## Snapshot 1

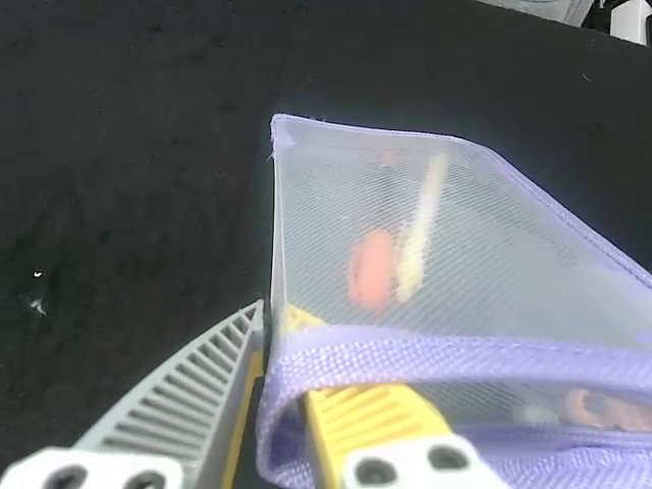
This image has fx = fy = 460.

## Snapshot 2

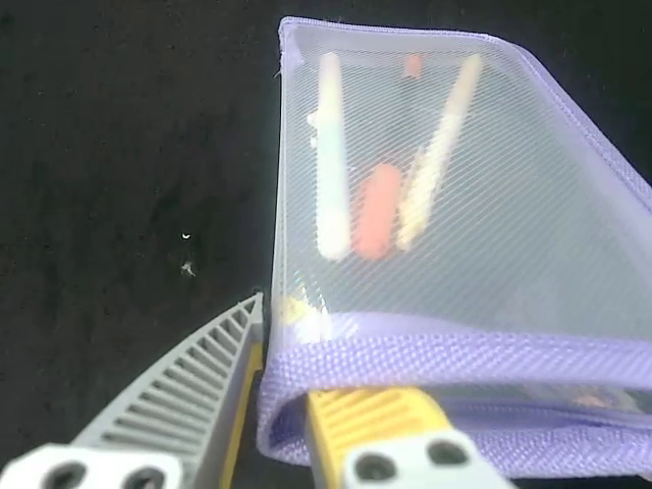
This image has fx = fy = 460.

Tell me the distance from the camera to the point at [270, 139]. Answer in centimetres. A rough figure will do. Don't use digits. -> twenty-five centimetres
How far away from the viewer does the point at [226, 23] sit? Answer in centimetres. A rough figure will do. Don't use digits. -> twenty-seven centimetres
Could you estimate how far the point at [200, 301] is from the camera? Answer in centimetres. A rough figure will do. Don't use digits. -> twenty-four centimetres
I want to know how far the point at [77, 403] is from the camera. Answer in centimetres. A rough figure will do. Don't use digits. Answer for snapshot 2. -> twenty-four centimetres
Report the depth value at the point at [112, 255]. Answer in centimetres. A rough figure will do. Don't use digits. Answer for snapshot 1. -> twenty-six centimetres
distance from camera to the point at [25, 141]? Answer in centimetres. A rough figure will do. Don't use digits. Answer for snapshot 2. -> twenty-six centimetres
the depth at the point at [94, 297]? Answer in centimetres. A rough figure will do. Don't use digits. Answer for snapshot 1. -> twenty-five centimetres
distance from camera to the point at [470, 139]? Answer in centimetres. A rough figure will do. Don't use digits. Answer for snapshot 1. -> thirty centimetres
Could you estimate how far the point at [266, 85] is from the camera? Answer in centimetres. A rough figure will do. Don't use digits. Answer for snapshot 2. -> twenty-six centimetres
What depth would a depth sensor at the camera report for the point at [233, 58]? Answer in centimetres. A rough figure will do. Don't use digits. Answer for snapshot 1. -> thirty-one centimetres
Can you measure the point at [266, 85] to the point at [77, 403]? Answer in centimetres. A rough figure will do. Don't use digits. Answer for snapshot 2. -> twenty centimetres
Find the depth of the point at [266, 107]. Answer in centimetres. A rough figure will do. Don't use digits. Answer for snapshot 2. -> twenty-six centimetres
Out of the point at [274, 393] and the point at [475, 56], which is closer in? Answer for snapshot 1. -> the point at [274, 393]
